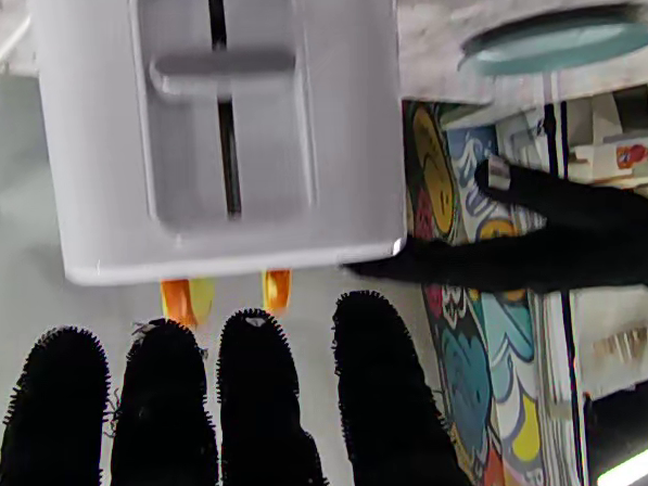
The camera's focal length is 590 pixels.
Please determine how far apart the spot at pixel column 292, row 330 and the spot at pixel column 310, row 98 are. (in inches) Return JSON. Answer: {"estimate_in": 32.9}
I wonder if the spot at pixel column 475, row 333 is further away from the camera than the spot at pixel column 134, row 166. Return JSON. Answer: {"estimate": true}
Compute the depth of the spot at pixel column 547, row 451 in camera coordinates. (in inches) Return JSON. Answer: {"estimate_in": 54.2}
For the spot at pixel column 292, row 330 and the spot at pixel column 229, row 117, how much farther from the camera is the first, in inches? Return JSON. Answer: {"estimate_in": 31.9}
